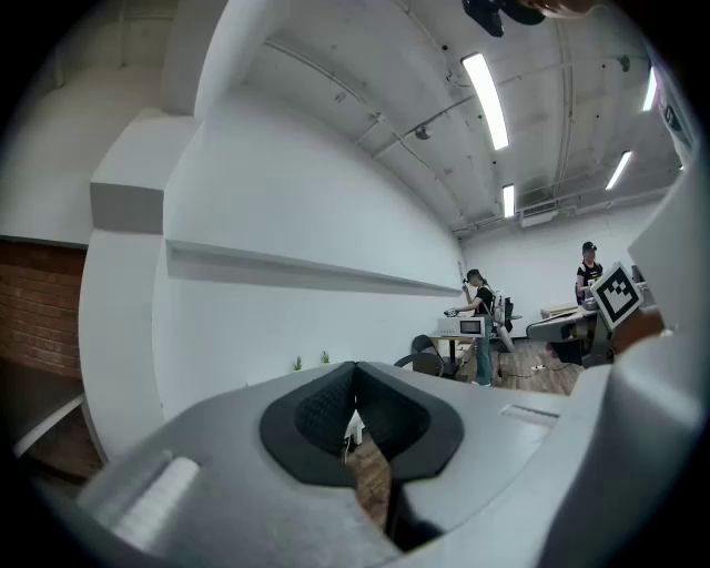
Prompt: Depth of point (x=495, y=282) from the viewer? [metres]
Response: About 3.99 meters.

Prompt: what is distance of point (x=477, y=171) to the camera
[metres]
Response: About 2.36 meters.

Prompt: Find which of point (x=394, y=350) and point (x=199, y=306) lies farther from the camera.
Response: Point (x=394, y=350).

